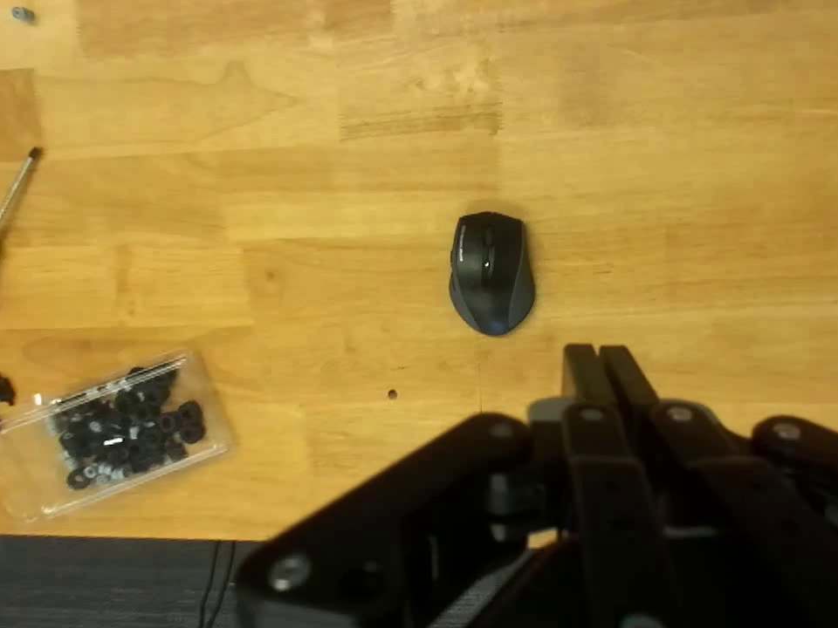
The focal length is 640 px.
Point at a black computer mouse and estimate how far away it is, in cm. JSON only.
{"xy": [491, 271], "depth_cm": 51.7}
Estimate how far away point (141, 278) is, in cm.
58.8
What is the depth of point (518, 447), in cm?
12.1
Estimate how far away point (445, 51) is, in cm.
50.9
